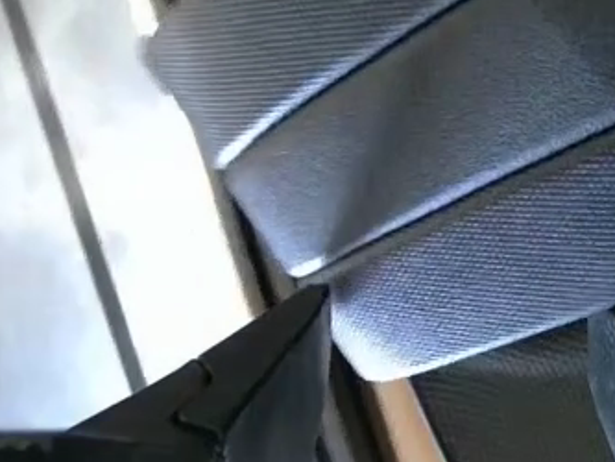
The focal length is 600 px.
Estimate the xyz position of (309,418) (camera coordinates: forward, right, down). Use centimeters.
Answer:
(9.2, 0.1, 2.8)

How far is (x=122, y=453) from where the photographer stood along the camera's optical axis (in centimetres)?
4.6

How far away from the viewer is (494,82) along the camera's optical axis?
0.091 metres

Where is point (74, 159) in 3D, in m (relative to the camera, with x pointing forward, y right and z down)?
(1.612, -0.569, -0.181)

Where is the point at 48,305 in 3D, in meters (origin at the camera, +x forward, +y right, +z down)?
(1.809, -0.700, 0.204)

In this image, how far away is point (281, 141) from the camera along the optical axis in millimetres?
113

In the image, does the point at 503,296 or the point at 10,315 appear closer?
the point at 503,296

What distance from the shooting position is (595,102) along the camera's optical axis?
8.4 centimetres

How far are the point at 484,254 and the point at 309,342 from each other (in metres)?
0.033

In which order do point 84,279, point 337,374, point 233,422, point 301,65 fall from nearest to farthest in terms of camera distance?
point 233,422 → point 301,65 → point 337,374 → point 84,279

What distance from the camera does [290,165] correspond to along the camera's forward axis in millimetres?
113

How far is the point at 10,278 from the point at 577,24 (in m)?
2.010

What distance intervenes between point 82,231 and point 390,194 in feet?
5.429

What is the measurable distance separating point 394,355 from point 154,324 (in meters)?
1.515

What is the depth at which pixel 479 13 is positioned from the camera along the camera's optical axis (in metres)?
0.090

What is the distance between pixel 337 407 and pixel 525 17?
11.1 centimetres

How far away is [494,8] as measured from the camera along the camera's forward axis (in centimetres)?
8.9

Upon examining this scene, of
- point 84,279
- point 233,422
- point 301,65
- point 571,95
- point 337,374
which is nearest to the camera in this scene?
point 233,422

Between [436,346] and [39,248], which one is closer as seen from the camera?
[436,346]

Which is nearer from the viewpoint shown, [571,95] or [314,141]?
[571,95]

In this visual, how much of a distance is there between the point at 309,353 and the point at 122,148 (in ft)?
4.884

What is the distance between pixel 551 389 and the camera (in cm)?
10.6

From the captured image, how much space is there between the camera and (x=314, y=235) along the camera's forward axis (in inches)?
4.47
